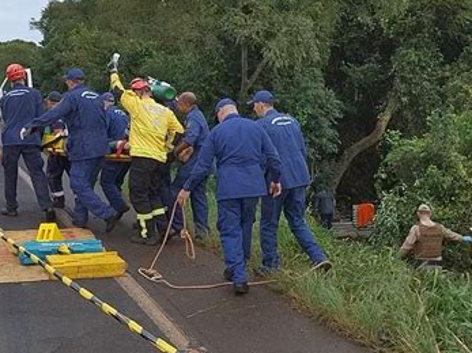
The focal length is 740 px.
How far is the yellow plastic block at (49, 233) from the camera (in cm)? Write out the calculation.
Edges: (35, 237), (63, 237)
Physical span ≈ 29.4 cm
Apparent span = 63 − 35 = 28 px
Depth = focal length × physical span ÷ apparent span = 740 × 29.4 ÷ 28 = 777.0 cm
